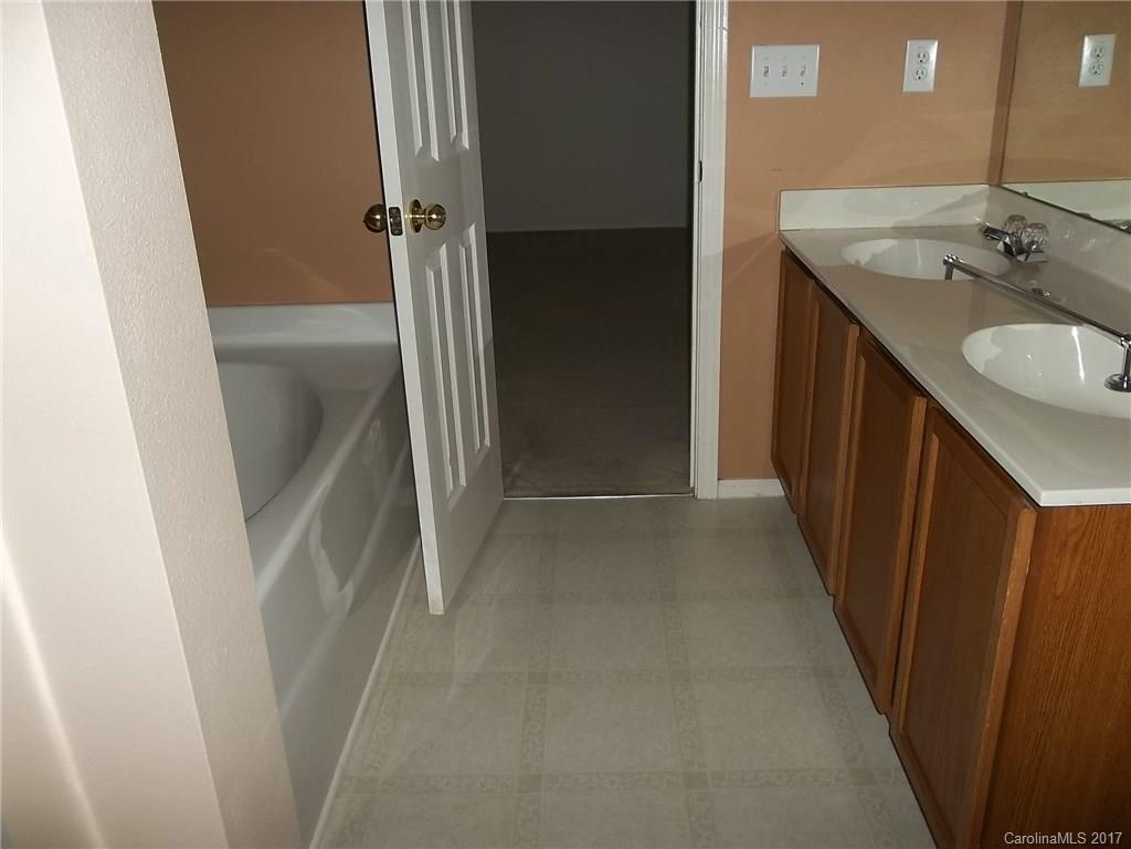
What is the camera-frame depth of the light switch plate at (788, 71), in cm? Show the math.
Opposite edges: (750, 71), (818, 71)
Actual size parallel to the image plane: about 16.9 cm
Size in pixels = 818 - 750 = 68 px
Focal length: about 880 px
Depth = focal length * actual size / size in pixels = 880 * 16.9 / 68 = 218.7 cm
